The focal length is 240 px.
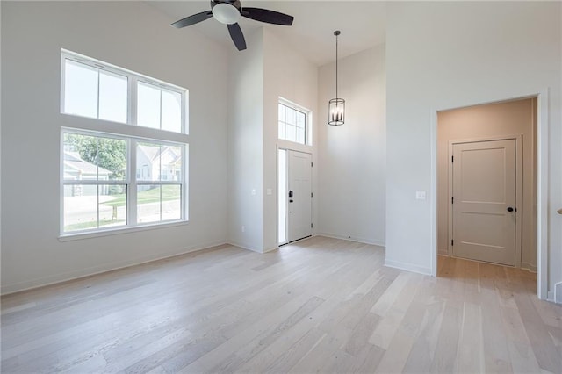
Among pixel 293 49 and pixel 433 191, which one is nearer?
pixel 433 191

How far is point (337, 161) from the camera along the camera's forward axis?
5727 millimetres

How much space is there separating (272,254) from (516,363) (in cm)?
332

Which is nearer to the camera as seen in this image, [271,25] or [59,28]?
[59,28]

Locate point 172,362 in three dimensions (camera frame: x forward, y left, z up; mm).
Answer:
(1768, 807, -1303)

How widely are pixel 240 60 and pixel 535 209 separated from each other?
5.67m

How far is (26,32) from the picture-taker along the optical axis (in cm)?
293

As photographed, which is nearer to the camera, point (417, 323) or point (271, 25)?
point (417, 323)

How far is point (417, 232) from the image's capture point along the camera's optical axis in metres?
3.54

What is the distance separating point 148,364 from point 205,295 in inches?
42.7

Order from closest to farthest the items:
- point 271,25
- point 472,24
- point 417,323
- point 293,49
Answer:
point 417,323, point 472,24, point 271,25, point 293,49

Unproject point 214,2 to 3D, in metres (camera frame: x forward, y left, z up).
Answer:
(2.57, 0.72, 2.00)

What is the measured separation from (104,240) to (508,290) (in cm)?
551

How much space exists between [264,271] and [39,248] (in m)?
2.94

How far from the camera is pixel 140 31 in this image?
3.92 m

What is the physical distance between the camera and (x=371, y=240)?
205 inches

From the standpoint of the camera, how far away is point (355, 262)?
396 centimetres

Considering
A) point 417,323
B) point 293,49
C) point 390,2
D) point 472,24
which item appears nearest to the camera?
point 417,323

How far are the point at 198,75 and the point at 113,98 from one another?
1621mm

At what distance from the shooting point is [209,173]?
4.93m

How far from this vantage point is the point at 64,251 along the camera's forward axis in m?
3.23

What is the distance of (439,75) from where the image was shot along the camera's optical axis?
3340 millimetres

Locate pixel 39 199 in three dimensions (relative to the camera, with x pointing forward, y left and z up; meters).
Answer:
(3.03, 3.08, -0.16)
